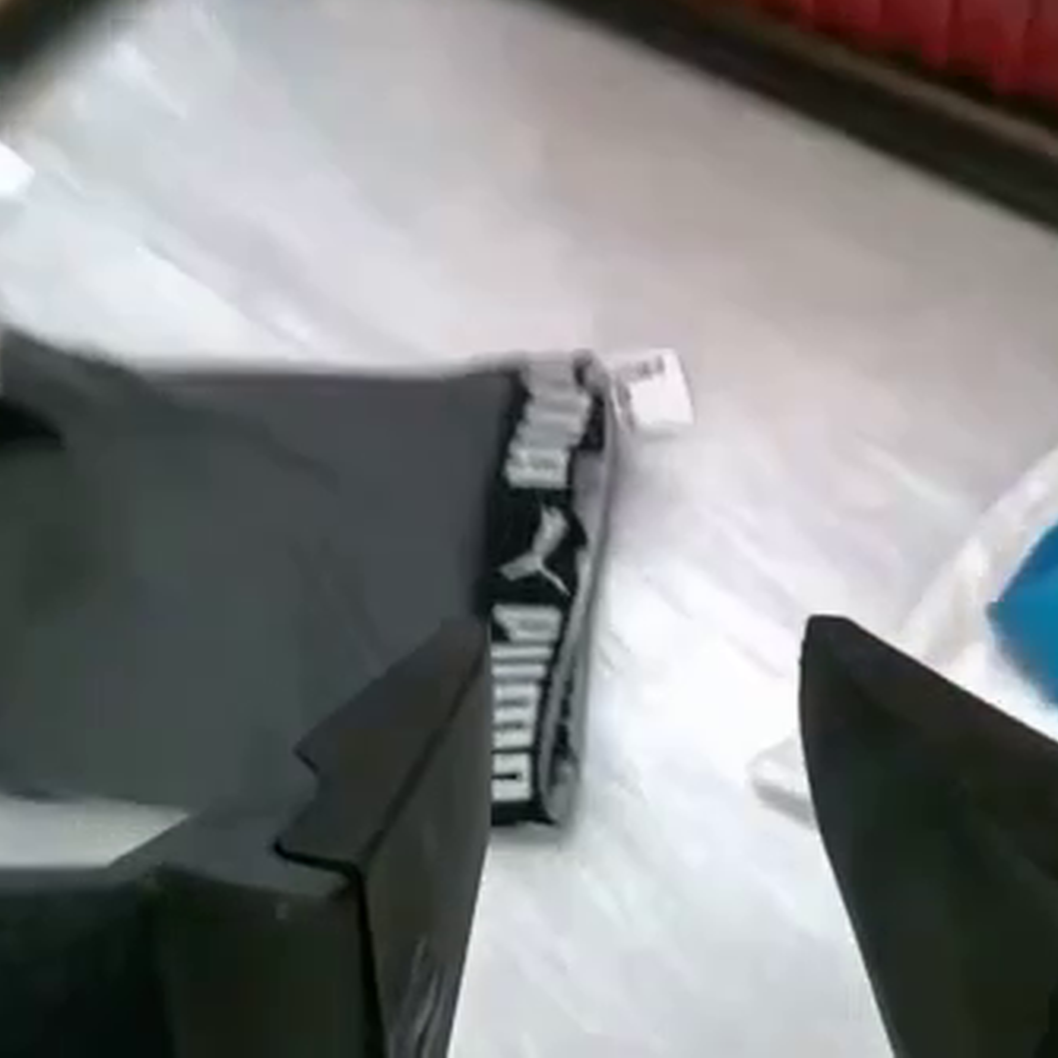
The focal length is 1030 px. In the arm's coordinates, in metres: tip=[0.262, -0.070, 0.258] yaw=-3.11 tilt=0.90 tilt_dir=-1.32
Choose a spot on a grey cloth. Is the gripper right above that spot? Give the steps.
Grey cloth: at (185, 568)
Spot straight below the gripper: (798, 928)
Offset right in the picture ≈ -0.239 m
Offset up in the picture ≈ 0.149 m
Picture right, in the arm's axes = (cos(yaw), sin(yaw)) = (cos(-3.11), sin(-3.11)) = (-1.000, -0.032)
Picture up, in the arm's axes = (-sin(yaw), cos(yaw)) = (0.032, -1.000)
Move = offset right × picture right + offset up × picture up = -0.239 × (-1.000, -0.032) + 0.149 × (0.032, -1.000) = (0.244, -0.141) m
New position = tip + move = (0.262, -0.070) + (0.244, -0.141) = (0.506, -0.211) m
Distance to move = √(0.244² + (-0.141)²) = 0.282 m
Lined up (within 0.02 m)? 0.282 ≥ 0.02, so no
